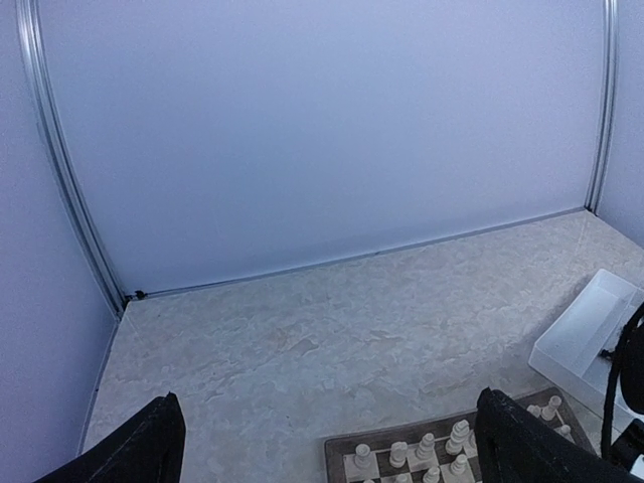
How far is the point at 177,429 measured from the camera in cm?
9.1

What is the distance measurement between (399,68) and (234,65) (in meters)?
0.276

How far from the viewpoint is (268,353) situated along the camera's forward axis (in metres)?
0.496

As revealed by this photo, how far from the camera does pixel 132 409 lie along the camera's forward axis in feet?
1.354

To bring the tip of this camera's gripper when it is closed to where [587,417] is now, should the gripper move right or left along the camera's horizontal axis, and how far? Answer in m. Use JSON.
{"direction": "right", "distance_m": 0.327}

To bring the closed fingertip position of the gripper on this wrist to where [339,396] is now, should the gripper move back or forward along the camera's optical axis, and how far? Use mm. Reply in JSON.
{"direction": "forward", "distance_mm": 324}

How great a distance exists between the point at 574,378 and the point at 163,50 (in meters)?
0.740

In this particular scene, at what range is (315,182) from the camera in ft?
2.049

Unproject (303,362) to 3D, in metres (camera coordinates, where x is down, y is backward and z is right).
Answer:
(0.167, -0.474, -0.027)

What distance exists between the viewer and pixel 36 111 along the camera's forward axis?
422 millimetres

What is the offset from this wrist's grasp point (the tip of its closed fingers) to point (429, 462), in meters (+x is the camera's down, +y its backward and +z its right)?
(0.174, -0.209, 0.107)

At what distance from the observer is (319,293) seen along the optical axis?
60.4 centimetres

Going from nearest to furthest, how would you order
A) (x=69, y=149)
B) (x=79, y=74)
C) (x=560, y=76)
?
(x=79, y=74) → (x=69, y=149) → (x=560, y=76)

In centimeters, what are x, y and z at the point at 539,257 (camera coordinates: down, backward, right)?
(3.0, -61.5, 42.9)

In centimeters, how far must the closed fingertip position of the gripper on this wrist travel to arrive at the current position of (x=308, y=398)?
35.8

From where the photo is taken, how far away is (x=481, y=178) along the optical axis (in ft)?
2.266

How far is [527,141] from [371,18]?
430 millimetres

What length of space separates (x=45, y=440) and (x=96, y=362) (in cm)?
20.9

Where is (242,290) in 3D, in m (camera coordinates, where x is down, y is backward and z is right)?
(0.088, -0.635, -0.148)

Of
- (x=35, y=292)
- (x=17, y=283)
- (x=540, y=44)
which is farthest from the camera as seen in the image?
(x=540, y=44)

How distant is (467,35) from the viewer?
1.766 feet

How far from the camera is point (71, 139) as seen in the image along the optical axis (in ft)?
1.598

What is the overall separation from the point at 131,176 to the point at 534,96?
808 millimetres

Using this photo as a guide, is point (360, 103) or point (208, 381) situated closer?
point (208, 381)

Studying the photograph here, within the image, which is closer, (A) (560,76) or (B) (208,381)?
(B) (208,381)

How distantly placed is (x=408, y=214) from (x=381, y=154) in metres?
0.142
